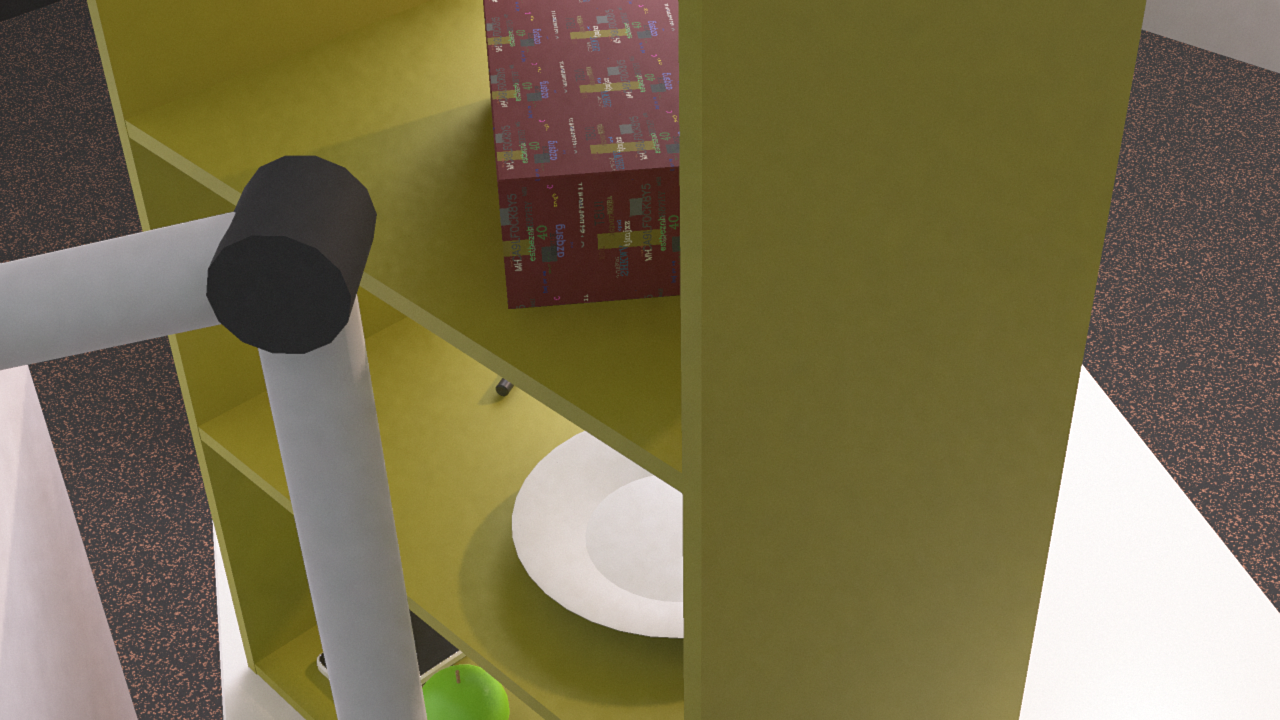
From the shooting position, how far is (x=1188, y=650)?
1.151 m

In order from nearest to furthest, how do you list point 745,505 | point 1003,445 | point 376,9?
1. point 745,505
2. point 1003,445
3. point 376,9

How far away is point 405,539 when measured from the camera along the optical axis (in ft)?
3.048

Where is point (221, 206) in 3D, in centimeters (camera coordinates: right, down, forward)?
(-24.9, -9.1, 95.8)

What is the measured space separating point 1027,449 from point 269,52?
1.589ft

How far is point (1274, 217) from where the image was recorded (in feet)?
10.170

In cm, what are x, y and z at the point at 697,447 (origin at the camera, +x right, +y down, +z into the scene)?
(2.2, 3.4, 62.2)

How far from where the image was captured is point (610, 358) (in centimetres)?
70.1

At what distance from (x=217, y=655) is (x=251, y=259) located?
179.0 cm

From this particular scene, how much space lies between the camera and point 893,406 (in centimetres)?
71.8

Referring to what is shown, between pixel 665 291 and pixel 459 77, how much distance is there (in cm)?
25.3

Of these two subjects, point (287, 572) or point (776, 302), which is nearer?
point (776, 302)

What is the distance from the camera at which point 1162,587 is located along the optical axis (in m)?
1.202

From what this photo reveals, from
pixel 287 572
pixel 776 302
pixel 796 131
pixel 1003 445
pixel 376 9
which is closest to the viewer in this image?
pixel 796 131

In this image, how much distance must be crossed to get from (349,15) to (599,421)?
411mm

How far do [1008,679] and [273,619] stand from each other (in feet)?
1.675

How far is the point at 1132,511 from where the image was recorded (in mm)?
1270

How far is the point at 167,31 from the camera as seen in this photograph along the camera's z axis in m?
0.883

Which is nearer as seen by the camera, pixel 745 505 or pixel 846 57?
pixel 846 57

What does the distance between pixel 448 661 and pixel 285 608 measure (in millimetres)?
123

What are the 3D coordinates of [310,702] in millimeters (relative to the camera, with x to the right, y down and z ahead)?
(-228, 237, 1116)

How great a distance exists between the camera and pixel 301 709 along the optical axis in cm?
111.5
